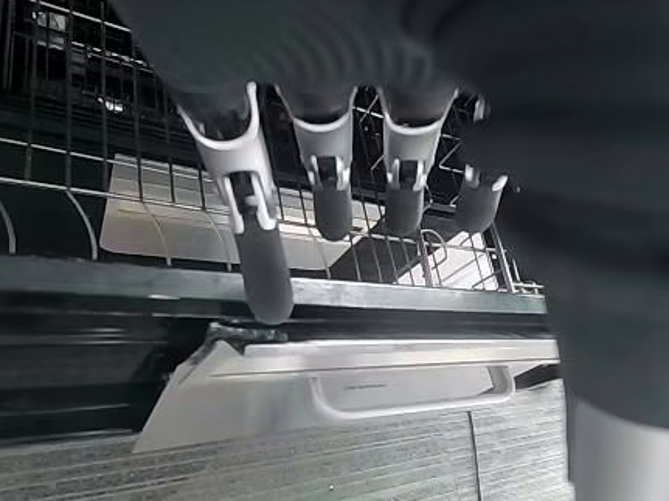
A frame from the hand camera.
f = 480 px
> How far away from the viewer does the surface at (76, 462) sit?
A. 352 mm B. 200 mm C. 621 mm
C
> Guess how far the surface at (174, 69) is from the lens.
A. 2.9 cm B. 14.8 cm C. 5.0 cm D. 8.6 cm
D
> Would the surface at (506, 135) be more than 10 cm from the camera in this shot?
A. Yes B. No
B
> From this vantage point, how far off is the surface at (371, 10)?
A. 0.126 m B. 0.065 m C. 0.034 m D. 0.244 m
B
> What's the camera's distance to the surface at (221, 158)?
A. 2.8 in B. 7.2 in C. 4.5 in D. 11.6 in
C
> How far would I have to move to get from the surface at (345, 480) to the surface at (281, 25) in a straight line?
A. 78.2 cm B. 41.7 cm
A
